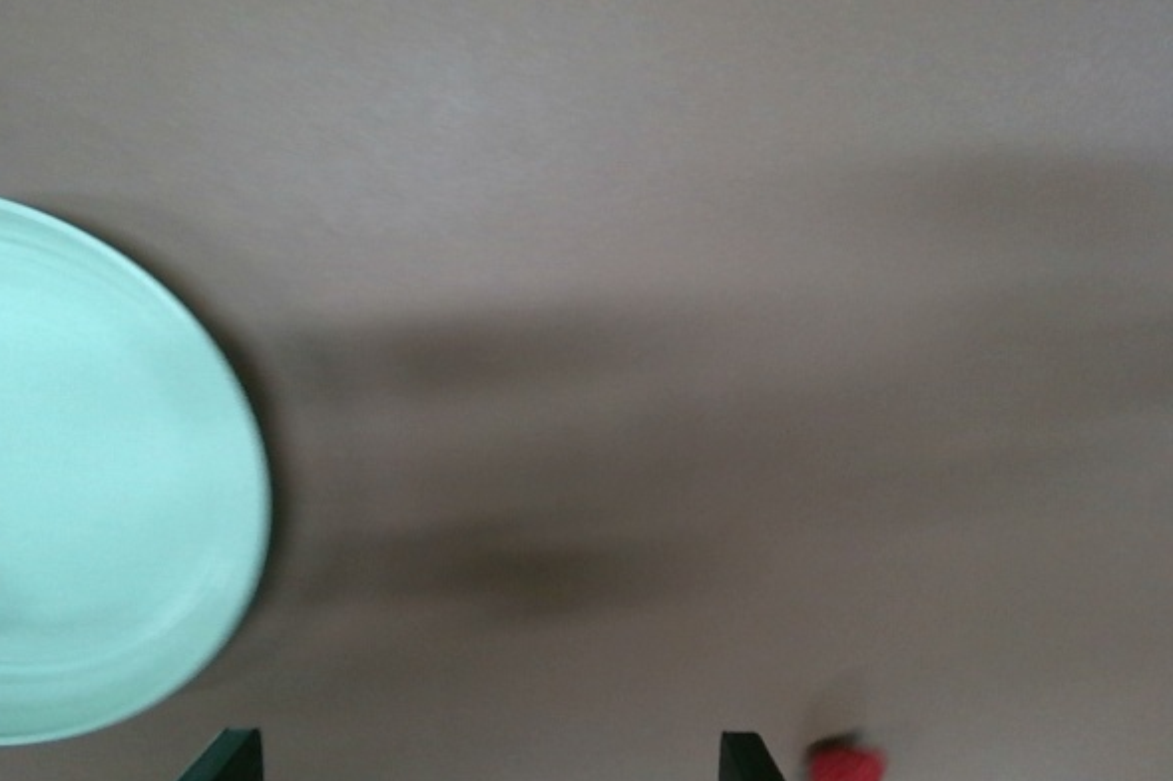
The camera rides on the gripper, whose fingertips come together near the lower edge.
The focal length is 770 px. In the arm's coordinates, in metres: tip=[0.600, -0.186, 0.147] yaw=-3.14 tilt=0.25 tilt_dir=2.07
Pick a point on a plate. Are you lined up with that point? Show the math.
Plate: at (86, 477)
Spot straight below the gripper: (469, 498)
Offset right in the picture: about -0.141 m
Offset up in the picture: about 0.019 m
Picture right, in the arm's axes = (cos(yaw), sin(yaw)) = (cos(-3.14), sin(-3.14)) = (-1.000, -0.002)
Picture up, in the arm's axes = (-sin(yaw), cos(yaw)) = (0.002, -1.000)
Move = offset right * picture right + offset up * picture up = -0.141 * (-1.000, -0.002) + 0.019 * (0.002, -1.000) = (0.141, -0.019) m
New position = tip + move = (0.600, -0.186) + (0.141, -0.019) = (0.741, -0.205) m
Distance to move = sqrt(0.141^2 + (-0.019)^2) = 0.142 m
Lined up (within 0.02 m)? 0.142 >= 0.02, so no
